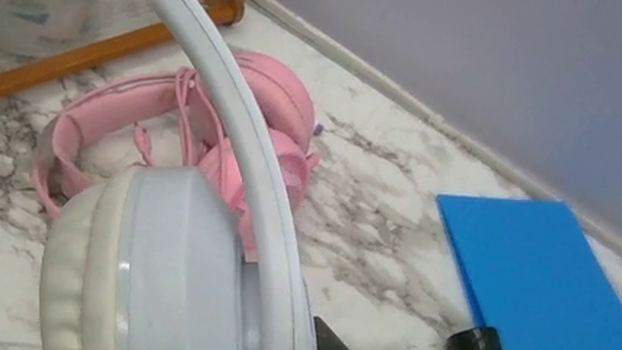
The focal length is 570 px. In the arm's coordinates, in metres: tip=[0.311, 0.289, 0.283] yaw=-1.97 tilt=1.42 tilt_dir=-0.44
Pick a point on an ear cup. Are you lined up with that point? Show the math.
Ear cup: at (152, 311)
Spot straight below the gripper: (228, 331)
Offset right in the picture: about -0.022 m
Offset up in the picture: about -0.019 m (measured parallel to the ground, though from here the point appears above the landing spot)
Picture right, in the arm's axes = (cos(yaw), sin(yaw)) = (cos(-1.97), sin(-1.97)) = (-0.389, -0.921)
Picture up, in the arm's axes = (-sin(yaw), cos(yaw)) = (0.921, -0.389)
Move = offset right * picture right + offset up * picture up = -0.022 * (-0.389, -0.921) + (-0.019) * (0.921, -0.389) = (-0.009, 0.028) m
New position = tip + move = (0.311, 0.289) + (-0.009, 0.028) = (0.302, 0.317) m
Distance to move = sqrt((-0.009)^2 + 0.028^2) = 0.029 m
Lined up (within 0.02 m)? 0.029 >= 0.02, so no
